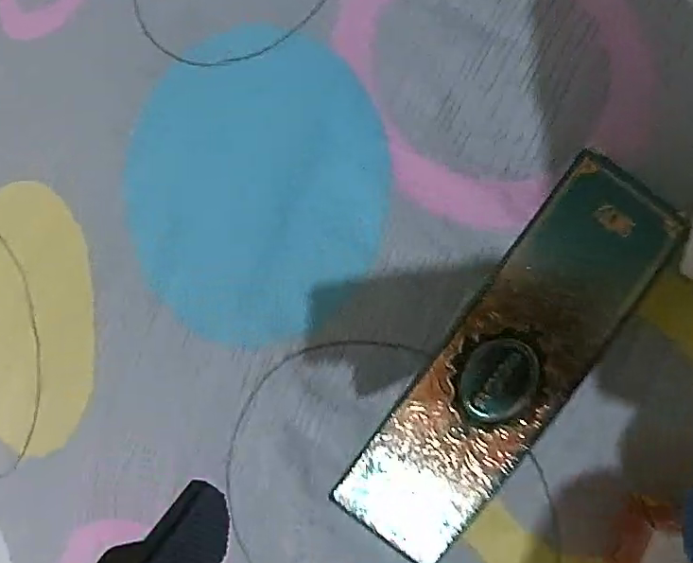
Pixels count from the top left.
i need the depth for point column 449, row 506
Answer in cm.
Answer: I'd estimate 14.7 cm.
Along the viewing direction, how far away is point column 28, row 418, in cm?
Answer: 23.4 cm.
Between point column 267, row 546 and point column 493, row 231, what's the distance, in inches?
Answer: Somewhere around 5.3 in.
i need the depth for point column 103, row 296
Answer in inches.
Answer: Estimated at 8.6 in.
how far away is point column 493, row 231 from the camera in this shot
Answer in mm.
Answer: It's roughly 173 mm from the lens.
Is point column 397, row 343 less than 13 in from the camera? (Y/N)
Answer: Y.
